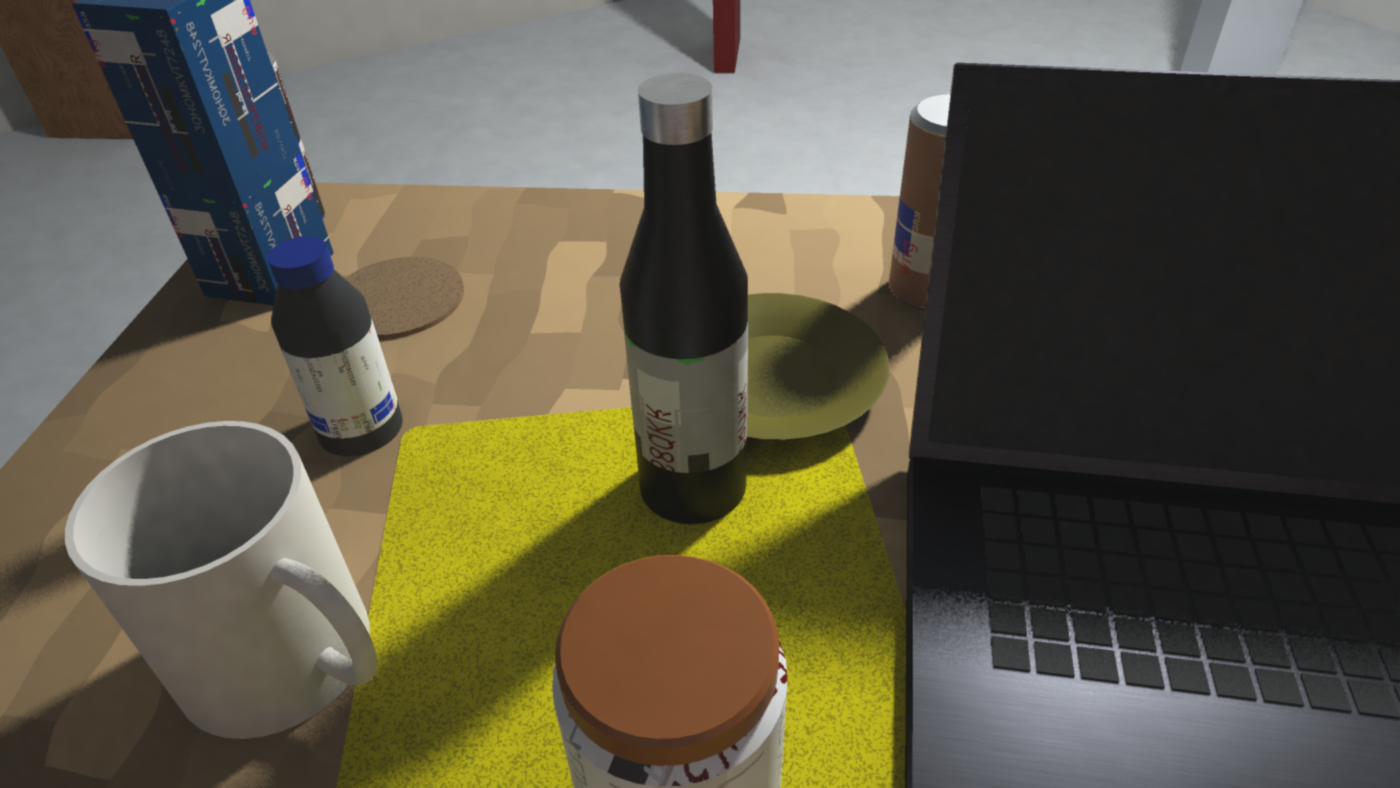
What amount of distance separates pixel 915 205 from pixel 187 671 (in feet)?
1.539

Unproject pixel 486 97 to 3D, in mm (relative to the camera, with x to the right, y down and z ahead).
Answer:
(-530, -736, 2363)

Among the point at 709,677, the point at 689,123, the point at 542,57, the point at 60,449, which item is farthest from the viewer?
the point at 542,57

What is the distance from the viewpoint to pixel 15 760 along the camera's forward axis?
42.1 centimetres

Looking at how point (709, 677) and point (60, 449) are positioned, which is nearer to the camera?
point (709, 677)

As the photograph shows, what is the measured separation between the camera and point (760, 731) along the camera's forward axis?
0.311 m

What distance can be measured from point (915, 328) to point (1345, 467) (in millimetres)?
252

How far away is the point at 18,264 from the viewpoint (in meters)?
1.845

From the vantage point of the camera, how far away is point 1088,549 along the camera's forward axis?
0.477 m

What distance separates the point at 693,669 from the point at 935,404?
261 mm

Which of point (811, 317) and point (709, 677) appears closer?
point (709, 677)

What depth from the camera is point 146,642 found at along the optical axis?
38.0 cm

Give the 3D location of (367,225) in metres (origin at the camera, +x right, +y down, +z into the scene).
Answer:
(-0.264, -0.134, 0.754)

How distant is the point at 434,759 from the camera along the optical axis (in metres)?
0.416

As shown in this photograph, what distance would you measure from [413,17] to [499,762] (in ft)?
8.438

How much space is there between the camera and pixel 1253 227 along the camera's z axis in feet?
1.536

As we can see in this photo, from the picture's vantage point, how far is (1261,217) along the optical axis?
0.466 meters

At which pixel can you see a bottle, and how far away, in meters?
(685, 315), 0.421 meters
